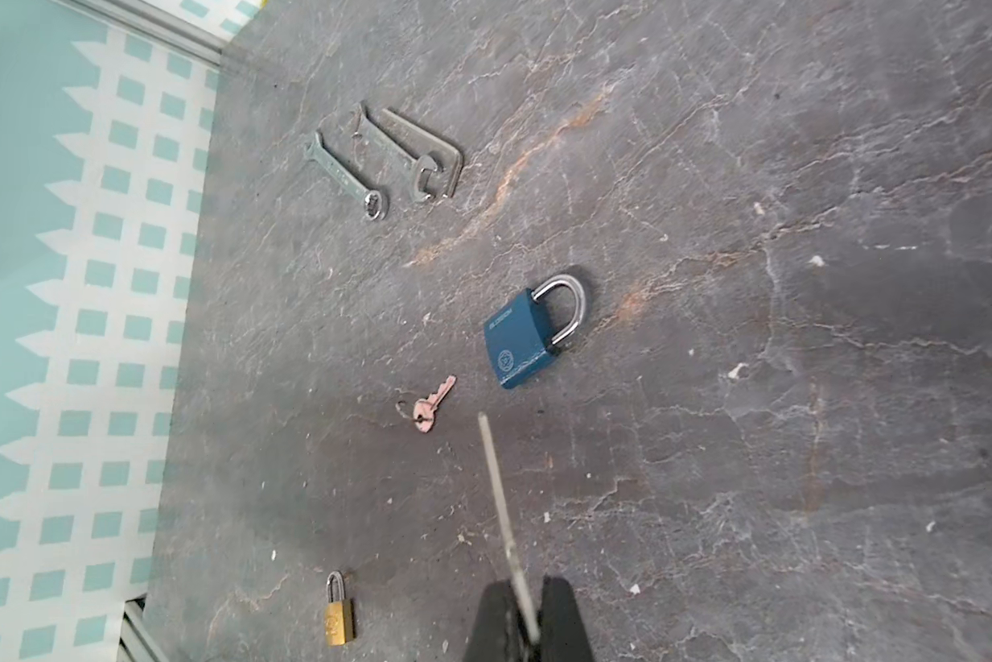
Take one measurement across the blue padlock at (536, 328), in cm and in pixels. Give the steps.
Actual size ~ 3.2 cm
Edge pixels: (513, 300), (554, 349)
Size in pixels = sqrt((554 - 513)**2 + (349 - 300)**2) = 64 px
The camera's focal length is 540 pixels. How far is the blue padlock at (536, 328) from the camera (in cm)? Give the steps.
Depth = focal length * actual size / size in pixels = 540 * 3.2 / 64 = 27.0 cm
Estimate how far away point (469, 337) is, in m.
0.318
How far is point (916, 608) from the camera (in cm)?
16.3
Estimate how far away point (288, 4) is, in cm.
59.5
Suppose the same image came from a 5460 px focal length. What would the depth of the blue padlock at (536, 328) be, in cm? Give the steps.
Depth = focal length * actual size / size in pixels = 5460 * 3.2 / 64 = 273.0 cm
